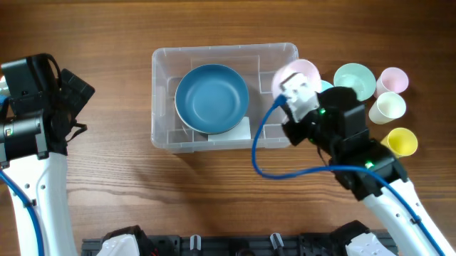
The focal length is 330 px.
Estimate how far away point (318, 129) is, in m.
0.577
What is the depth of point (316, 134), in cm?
57.9
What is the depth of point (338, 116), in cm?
49.7
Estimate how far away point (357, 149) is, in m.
0.532
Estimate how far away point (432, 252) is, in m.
0.429
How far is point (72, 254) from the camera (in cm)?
41.1
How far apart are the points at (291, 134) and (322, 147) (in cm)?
7.1
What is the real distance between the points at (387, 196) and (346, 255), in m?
0.280
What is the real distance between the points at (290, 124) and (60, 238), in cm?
41.2
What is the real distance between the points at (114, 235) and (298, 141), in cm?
43.1
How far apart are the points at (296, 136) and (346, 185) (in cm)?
16.0
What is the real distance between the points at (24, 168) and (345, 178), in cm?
44.1
